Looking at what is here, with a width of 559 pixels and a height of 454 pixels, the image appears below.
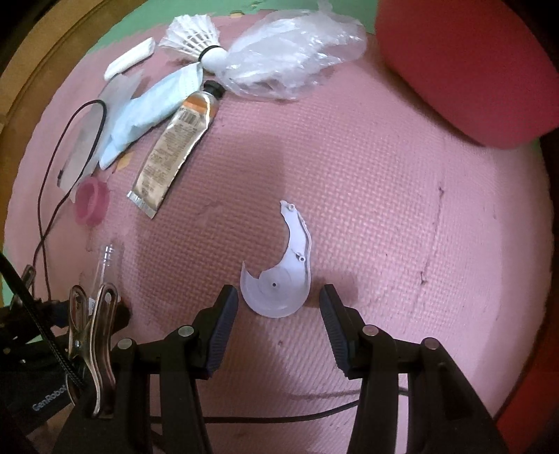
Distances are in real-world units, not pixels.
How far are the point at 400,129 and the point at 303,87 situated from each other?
82 millimetres

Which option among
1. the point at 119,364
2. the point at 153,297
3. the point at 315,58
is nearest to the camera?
the point at 119,364

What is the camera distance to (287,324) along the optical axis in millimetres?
124

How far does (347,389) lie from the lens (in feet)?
0.378

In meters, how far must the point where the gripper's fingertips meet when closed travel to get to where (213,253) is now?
0.050

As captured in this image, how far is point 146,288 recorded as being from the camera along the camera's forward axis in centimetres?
13.3

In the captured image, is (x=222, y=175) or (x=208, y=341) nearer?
(x=208, y=341)

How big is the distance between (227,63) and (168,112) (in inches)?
2.43

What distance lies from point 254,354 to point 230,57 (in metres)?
0.220

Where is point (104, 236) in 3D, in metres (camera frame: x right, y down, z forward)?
(-0.152, 0.002, 0.141)

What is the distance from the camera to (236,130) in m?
0.143

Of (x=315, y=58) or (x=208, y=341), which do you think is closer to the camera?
(x=208, y=341)

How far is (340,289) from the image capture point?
125 mm

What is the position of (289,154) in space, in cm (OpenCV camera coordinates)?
(0.6, -5.4, 13.8)

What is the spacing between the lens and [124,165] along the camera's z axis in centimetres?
14.9

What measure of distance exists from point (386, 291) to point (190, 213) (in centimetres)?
13.9

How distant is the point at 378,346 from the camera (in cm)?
6.7

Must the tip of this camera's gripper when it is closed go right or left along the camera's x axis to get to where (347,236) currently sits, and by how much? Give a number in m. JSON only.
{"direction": "right", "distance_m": 0.040}

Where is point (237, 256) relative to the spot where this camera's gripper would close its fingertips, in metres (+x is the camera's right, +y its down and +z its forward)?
(-0.028, -0.023, 0.003)

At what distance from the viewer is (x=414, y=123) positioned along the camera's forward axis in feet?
0.446

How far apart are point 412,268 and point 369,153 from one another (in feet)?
0.278

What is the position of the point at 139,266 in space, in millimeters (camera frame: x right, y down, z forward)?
(-105, 24, 135)

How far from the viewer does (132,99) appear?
0.143 meters

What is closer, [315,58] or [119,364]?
[119,364]

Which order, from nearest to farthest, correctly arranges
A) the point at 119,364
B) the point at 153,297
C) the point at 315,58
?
the point at 119,364, the point at 315,58, the point at 153,297

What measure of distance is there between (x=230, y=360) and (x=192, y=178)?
0.422ft

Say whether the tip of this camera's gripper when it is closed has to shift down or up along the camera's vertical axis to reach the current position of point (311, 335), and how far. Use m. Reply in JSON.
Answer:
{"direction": "down", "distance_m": 0.027}
